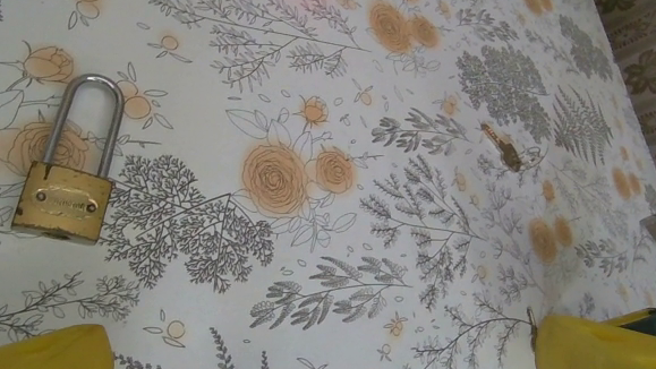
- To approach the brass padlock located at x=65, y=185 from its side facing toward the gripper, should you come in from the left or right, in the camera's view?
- Right.
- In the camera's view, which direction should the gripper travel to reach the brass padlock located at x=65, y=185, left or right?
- Left.
